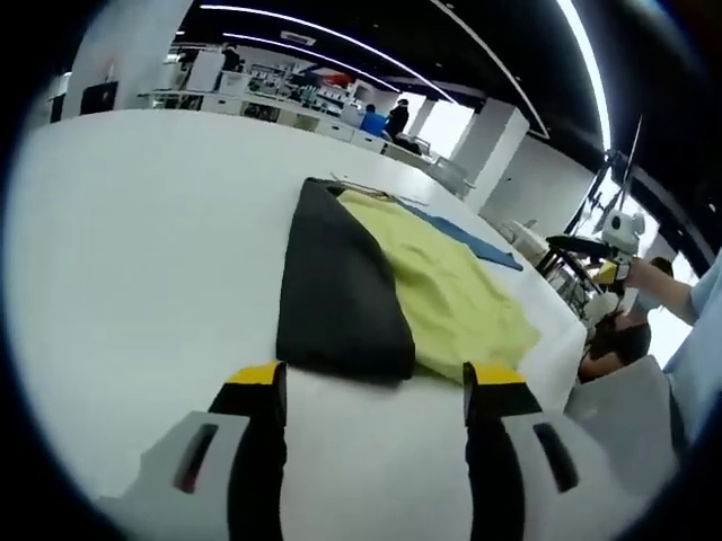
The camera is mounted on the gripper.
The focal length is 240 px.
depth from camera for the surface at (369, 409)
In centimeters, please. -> 14.1 cm.
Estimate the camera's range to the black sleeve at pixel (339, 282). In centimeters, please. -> 20.7 cm.
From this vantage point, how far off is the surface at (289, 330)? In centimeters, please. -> 15.7 cm.
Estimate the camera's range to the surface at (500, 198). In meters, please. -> 4.496 m.
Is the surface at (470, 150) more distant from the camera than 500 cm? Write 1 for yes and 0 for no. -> 0
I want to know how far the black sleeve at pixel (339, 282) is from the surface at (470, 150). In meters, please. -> 4.723 m.
